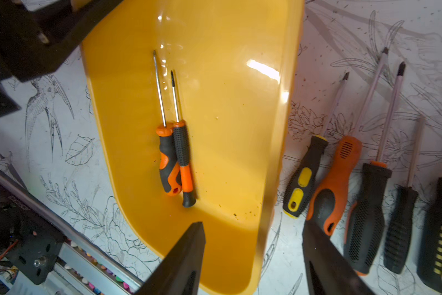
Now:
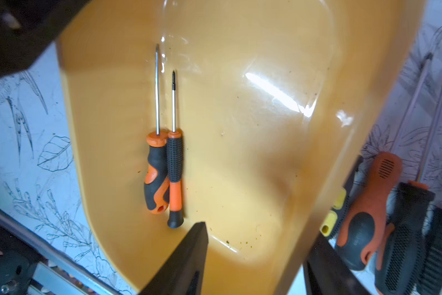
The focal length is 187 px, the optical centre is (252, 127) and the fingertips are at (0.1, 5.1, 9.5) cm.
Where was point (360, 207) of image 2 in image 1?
[323, 185]
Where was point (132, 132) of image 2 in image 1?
[144, 127]
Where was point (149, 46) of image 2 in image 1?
[151, 53]
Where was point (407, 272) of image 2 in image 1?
[366, 242]
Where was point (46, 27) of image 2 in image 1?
[67, 41]
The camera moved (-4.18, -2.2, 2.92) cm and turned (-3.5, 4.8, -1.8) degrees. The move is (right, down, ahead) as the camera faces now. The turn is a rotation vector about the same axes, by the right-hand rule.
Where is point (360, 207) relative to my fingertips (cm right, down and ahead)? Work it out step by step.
In image 1: (323, 185)
Lens distortion: small
Without the rotation = (323, 185) rotated by (3.5, -4.8, 1.8) degrees = (303, 173)
Disparity in x = 303 - 360 = -57 px
Pixels from centre = 303 - 252 = 51 px
Depth = (focal length · move right - pixels from centre · move ahead) / disparity = (187 · (-4.18) - 51 · 2.92) / (-57) = (-781.66 - 148.92) / (-57) = -930.58 / (-57) = 16.3 cm
Right of the camera ≈ 9.4 cm
Down from the camera ≈ 6.5 cm
Offset = (right, down, depth) - fingertips = (9.4, 6.5, 16.3) - (0.1, 5.1, 9.5) = (9.3, 1.4, 6.8) cm
Between the fingers? no
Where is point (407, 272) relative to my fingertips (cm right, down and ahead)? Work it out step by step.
In image 1: (366, 242)
Lens distortion: small
Without the rotation = (366, 242) rotated by (3.5, -4.8, 1.8) degrees = (339, 225)
Disparity in x = 339 - 407 = -68 px
Pixels from centre = 339 - 252 = 87 px
Depth = (focal length · move right - pixels from centre · move ahead) / disparity = (187 · (-4.18) - 87 · 2.92) / (-68) = (-781.66 - 254.04) / (-68) = -1035.7 / (-68) = 15.2 cm
Right of the camera ≈ 12.6 cm
Down from the camera ≈ 11.0 cm
Offset = (right, down, depth) - fingertips = (12.6, 11.0, 15.2) - (0.1, 5.1, 9.5) = (12.5, 5.9, 5.7) cm
Between the fingers? no
